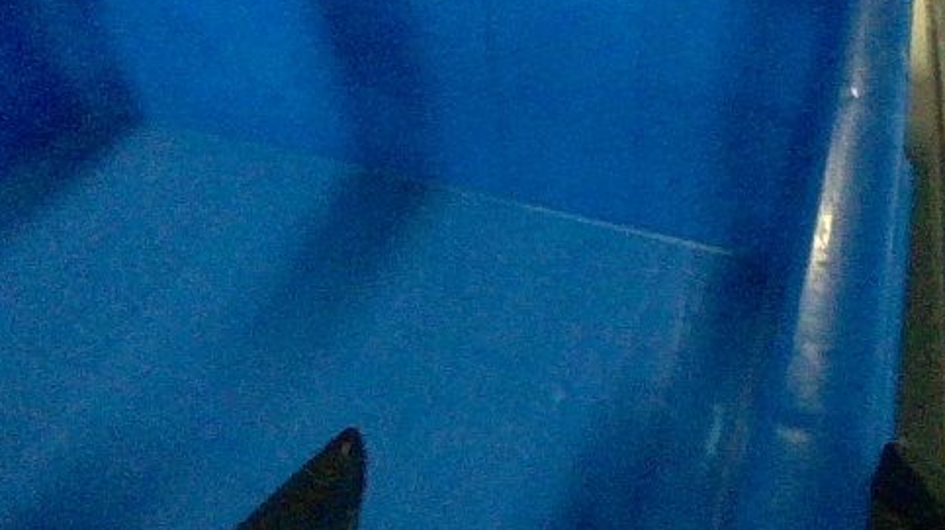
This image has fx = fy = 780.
Q: Could you tell me how far to the left or right the blue crate at (490, 161) is from the fingers, in meters? Digits only. Use signs: + is right.
A: -0.031
Q: How far ahead of the fingertips is the blue crate at (490, 161), measured along the gripper's pointing direction, in meters? Digits only.
A: 0.239
